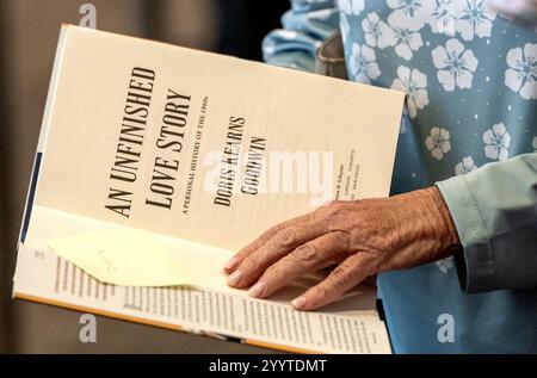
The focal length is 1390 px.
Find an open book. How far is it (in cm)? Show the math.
Pixel: (196, 186)
Edges: (35, 168), (386, 193)
Size in pixels = sqrt((386 - 35)**2 + (193 - 168)**2) = 352 px
True size ~ 23.7 cm
Depth = focal length * true size / size in pixels = 1390 * 23.7 / 352 = 93.6 cm
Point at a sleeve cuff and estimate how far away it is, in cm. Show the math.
Pixel: (469, 236)
Edges: (455, 177), (482, 291)
Size in pixels = sqrt((482 - 455)**2 + (291 - 177)**2) = 117 px
True size ~ 7.7 cm
Depth = focal length * true size / size in pixels = 1390 * 7.7 / 117 = 91.5 cm
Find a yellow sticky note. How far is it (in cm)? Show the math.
Pixel: (124, 259)
Edges: (47, 242), (190, 272)
Size in pixels = sqrt((190 - 47)**2 + (272 - 242)**2) = 146 px
True size ~ 9.3 cm
Depth = focal length * true size / size in pixels = 1390 * 9.3 / 146 = 88.5 cm
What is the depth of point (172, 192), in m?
0.934
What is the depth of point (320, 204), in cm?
94.6
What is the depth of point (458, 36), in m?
0.984
